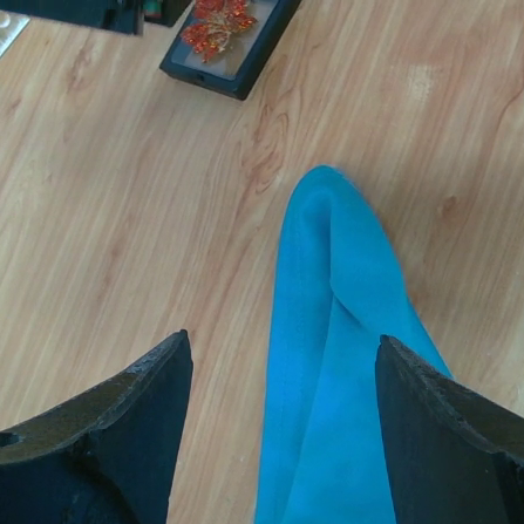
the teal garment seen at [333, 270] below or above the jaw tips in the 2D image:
above
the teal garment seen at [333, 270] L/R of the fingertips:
right
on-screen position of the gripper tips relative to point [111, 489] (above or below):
above
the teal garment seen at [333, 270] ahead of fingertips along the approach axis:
56 millimeters
